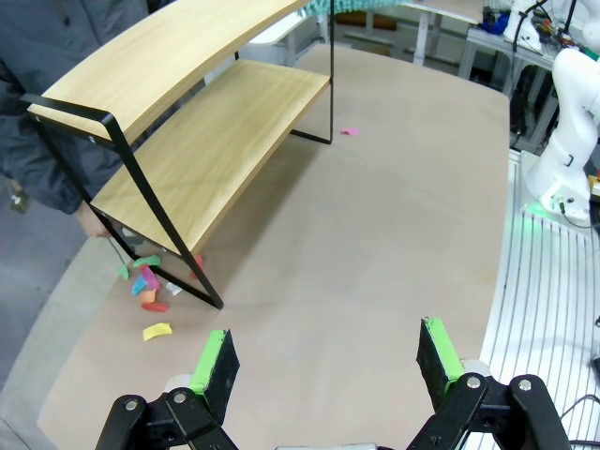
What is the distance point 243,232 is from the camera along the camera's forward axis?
1.918ft

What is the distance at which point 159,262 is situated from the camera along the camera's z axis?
1.837ft

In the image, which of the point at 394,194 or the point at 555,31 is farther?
the point at 555,31

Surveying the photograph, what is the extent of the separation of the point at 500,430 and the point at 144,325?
20.75 inches

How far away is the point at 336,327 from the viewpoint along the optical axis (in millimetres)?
486

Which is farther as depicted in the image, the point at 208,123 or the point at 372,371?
the point at 208,123

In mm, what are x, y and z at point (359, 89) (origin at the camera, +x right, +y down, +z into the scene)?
(143, -360, 809)

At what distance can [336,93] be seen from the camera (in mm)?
801

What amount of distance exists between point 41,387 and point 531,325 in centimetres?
200.9

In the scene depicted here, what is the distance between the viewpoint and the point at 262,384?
44.3 centimetres

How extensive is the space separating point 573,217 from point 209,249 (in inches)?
35.78

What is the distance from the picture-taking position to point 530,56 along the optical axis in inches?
52.27

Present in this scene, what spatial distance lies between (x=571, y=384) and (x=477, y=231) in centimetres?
41.6

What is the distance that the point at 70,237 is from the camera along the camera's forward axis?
1.616m

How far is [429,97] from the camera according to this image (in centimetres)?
78.7

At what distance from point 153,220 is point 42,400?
161.5 cm

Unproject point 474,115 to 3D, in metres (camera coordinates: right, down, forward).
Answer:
(0.432, -0.291, 0.750)

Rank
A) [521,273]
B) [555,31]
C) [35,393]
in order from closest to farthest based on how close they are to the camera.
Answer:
[521,273], [35,393], [555,31]

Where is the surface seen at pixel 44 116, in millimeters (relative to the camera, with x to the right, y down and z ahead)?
(-280, -124, 277)

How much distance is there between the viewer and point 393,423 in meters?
0.403

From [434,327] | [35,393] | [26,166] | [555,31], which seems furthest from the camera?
[555,31]

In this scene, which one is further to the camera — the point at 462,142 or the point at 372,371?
the point at 462,142

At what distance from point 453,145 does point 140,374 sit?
0.749 metres
